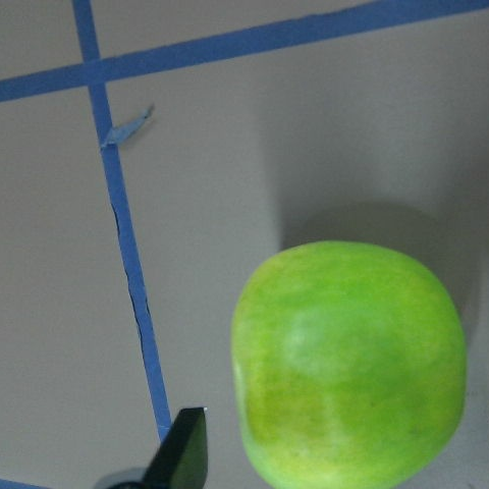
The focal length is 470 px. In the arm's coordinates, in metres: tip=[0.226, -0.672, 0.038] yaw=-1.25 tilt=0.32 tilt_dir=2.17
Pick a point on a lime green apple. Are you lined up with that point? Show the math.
Lime green apple: pixel (349, 348)
Going straight down, the gripper lands at: (347, 415)
Error right in the picture: about 0.008 m
Error up in the picture: about 0.036 m
Picture right, in the arm's axes = (cos(yaw), sin(yaw)) = (cos(-1.25), sin(-1.25)) = (0.315, -0.949)
Picture up, in the arm's axes = (-sin(yaw), cos(yaw)) = (0.949, 0.315)
Move = error right * picture right + error up * picture up = 0.008 * (0.315, -0.949) + 0.036 * (0.949, 0.315) = (0.037, 0.004) m
Goal = tip + move = (0.226, -0.672) + (0.037, 0.004) = (0.263, -0.668) m
Length of the move = sqrt(0.037^2 + 0.004^2) = 0.037 m
Lined up (within 0.02 m)? 0.037 >= 0.02, so no
